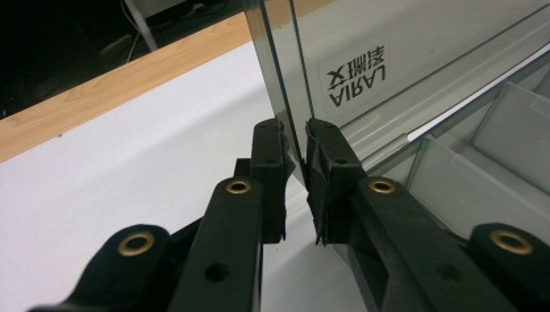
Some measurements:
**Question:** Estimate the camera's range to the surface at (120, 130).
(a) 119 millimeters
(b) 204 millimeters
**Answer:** (b) 204 millimeters

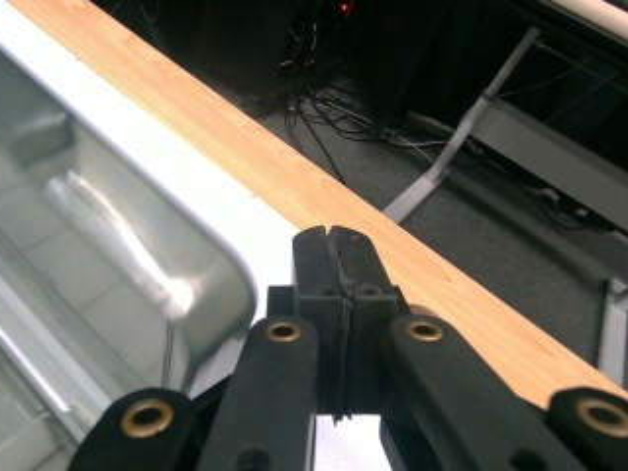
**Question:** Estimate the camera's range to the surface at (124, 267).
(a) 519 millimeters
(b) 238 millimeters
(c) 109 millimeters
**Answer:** (b) 238 millimeters

